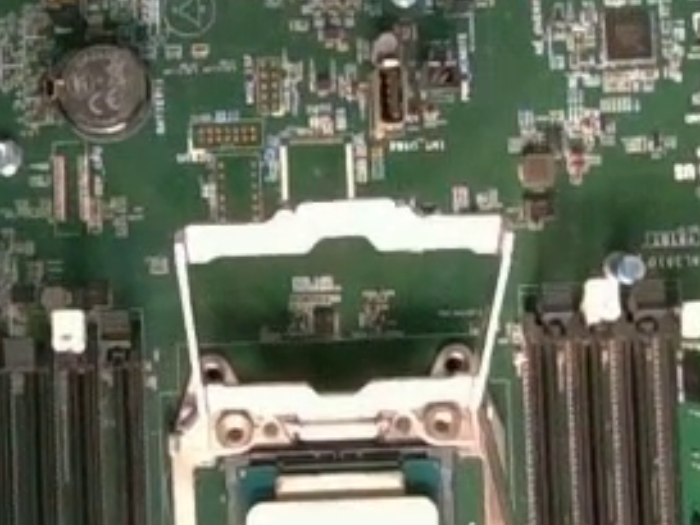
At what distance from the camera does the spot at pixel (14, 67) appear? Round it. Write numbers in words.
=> Twenty-three centimetres
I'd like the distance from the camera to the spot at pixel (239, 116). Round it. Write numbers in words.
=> Twenty-four centimetres
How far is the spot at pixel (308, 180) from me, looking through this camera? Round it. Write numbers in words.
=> Twenty-four centimetres
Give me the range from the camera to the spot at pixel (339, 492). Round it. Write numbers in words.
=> Twenty-three centimetres
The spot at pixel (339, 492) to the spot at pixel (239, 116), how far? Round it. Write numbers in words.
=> Nine centimetres
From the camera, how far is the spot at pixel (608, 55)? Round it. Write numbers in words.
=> Twenty-four centimetres
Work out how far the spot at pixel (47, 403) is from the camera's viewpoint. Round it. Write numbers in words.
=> Twenty-three centimetres
